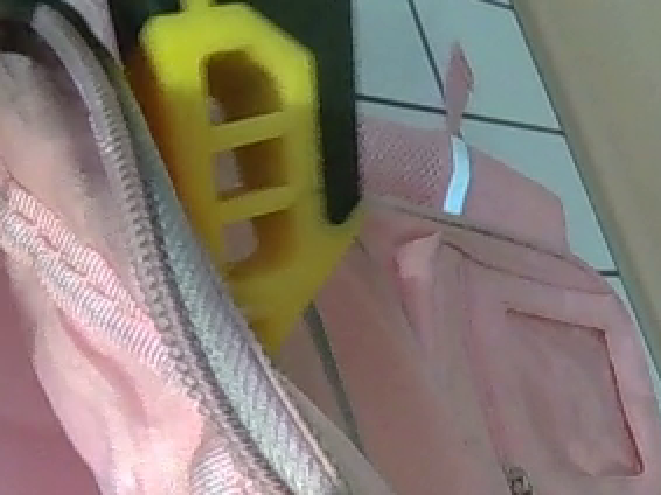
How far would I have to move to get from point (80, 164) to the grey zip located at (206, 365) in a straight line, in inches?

~1.5 inches.

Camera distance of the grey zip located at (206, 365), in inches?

~4.2 inches.

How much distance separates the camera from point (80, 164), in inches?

~5.0 inches.

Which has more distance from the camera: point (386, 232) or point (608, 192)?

Point (608, 192).

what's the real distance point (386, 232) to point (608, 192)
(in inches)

~10.7 inches.

